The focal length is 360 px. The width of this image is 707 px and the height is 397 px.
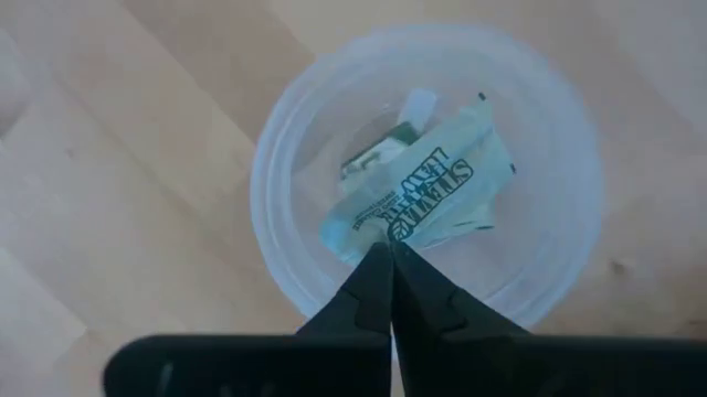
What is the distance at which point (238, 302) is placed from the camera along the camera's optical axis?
179mm

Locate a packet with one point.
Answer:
[425,197]

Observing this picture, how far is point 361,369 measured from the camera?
0.113 feet

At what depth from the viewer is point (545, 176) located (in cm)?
15.3

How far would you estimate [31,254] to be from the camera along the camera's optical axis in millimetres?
187

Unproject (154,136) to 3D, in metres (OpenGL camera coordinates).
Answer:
(-0.094, 0.029, -0.169)

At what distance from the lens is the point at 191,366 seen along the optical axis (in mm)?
34

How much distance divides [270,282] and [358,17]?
0.127 metres

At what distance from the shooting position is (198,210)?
6.80 inches

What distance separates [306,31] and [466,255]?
12.1 cm

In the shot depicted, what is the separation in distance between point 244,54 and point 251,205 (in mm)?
67

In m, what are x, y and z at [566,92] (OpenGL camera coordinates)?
(0.087, 0.043, -0.145)

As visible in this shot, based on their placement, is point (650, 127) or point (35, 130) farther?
point (35, 130)

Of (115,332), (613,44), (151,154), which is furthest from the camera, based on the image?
(115,332)

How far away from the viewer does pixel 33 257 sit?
0.616 feet

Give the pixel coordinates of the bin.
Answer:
(281, 143)

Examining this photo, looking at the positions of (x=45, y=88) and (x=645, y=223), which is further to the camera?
(x=45, y=88)

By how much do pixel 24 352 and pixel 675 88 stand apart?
1.119 ft

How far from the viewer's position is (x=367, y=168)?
15.0 centimetres
